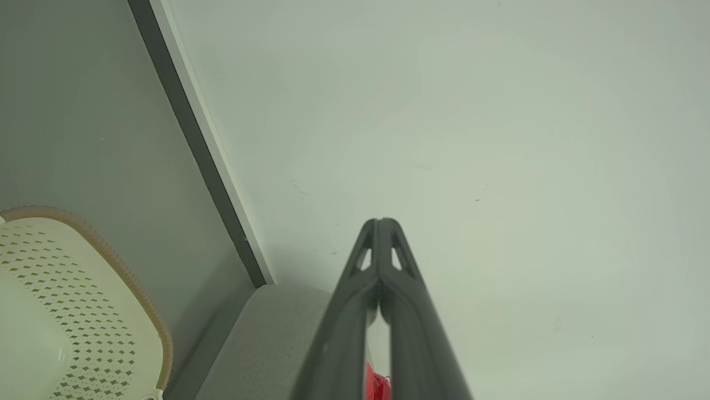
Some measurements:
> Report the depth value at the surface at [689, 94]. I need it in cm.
approx. 48.4 cm
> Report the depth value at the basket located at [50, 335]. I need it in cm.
approx. 40.7 cm
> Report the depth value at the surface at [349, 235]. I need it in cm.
approx. 73.7 cm
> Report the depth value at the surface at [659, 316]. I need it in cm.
approx. 68.5 cm
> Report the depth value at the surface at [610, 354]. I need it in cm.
approx. 76.9 cm
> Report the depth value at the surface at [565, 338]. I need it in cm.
approx. 76.5 cm
